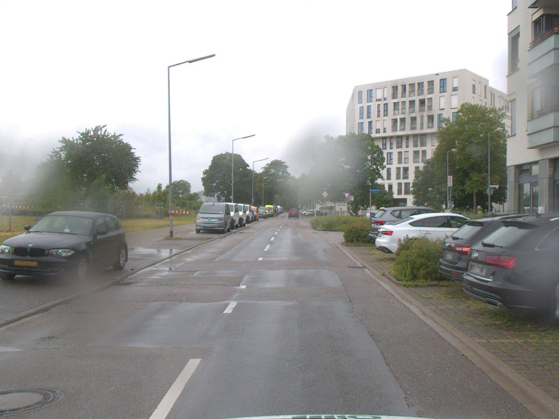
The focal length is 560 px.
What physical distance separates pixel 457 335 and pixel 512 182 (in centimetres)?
2087

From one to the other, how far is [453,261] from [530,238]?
9.73ft

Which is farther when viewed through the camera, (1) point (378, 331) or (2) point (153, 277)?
(2) point (153, 277)

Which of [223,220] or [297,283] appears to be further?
[223,220]

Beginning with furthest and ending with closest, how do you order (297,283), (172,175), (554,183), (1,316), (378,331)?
(172,175) → (554,183) → (297,283) → (1,316) → (378,331)

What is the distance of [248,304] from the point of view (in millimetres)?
9250

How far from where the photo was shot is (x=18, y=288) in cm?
1106

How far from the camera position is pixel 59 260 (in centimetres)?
1164

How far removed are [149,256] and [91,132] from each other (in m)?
66.5

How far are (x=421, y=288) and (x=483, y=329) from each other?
3.86 meters

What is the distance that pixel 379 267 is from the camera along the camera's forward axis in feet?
49.2

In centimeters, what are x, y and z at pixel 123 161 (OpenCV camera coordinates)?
(-2184, -638, 8004)

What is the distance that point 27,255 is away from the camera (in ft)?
37.7

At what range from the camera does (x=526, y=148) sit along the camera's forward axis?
2424cm

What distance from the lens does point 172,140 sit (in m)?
28.7

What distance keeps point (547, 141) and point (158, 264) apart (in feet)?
49.8

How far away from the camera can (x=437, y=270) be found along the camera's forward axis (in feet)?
39.2

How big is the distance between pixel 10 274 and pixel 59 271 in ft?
3.31

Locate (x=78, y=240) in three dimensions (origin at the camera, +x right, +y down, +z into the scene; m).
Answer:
(-4.15, 0.61, 11.86)

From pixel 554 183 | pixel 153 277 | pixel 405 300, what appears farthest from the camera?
pixel 554 183

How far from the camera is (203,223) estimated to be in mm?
35850

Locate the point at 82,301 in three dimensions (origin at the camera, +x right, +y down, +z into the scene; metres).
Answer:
(-3.33, 1.50, 9.76)

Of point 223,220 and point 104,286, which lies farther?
point 223,220
